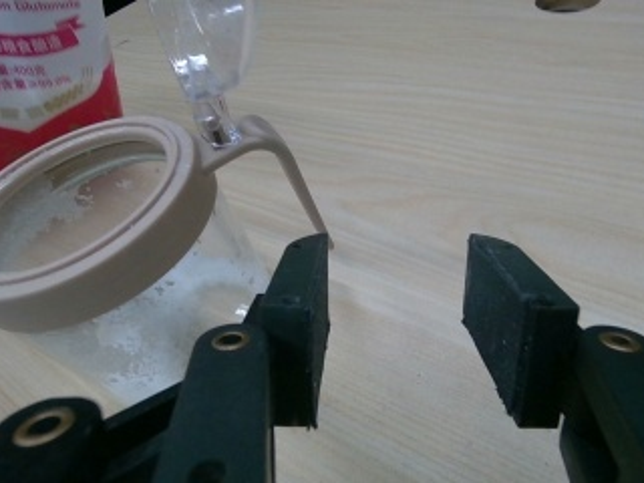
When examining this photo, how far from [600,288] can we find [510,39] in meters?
0.230

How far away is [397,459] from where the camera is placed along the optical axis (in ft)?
0.490

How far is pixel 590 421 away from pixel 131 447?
0.226 feet

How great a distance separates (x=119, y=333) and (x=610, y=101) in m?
0.278

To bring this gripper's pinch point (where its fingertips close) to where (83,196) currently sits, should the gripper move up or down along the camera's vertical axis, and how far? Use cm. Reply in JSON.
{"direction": "up", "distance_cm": 2.3}

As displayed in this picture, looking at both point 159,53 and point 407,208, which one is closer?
point 407,208

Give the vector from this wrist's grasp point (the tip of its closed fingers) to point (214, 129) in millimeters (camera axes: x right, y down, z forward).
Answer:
(-51, -41, 26)

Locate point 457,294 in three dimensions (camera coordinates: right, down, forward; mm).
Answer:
(59, 23, 186)

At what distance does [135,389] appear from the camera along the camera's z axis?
149 millimetres

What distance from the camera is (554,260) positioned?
18.5 centimetres

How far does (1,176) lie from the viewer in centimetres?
15.6

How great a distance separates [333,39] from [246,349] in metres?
0.378

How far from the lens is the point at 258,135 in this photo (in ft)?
0.470

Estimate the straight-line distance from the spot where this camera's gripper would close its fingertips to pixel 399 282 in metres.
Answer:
0.089

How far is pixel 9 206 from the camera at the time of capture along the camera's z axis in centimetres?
15.4

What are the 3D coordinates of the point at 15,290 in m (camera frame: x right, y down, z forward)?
(-0.075, 0.012, 0.114)

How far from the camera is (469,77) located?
0.297 metres

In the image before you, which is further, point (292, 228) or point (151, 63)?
point (151, 63)

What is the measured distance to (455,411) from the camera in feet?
0.507

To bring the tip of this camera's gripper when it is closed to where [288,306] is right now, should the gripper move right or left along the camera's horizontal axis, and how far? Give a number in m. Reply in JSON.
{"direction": "left", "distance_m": 0.024}

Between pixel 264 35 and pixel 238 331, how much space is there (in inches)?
16.61

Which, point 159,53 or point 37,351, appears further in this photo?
point 159,53

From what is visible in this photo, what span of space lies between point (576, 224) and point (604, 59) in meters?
0.155

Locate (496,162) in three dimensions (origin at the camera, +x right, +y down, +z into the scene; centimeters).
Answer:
(9.7, -4.4, 23.5)

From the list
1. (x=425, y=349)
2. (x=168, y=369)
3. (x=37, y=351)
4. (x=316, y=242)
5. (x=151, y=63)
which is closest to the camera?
(x=316, y=242)

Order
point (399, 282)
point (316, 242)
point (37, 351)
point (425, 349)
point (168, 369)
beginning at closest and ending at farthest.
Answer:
1. point (316, 242)
2. point (168, 369)
3. point (425, 349)
4. point (399, 282)
5. point (37, 351)

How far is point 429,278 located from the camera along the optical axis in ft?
0.641
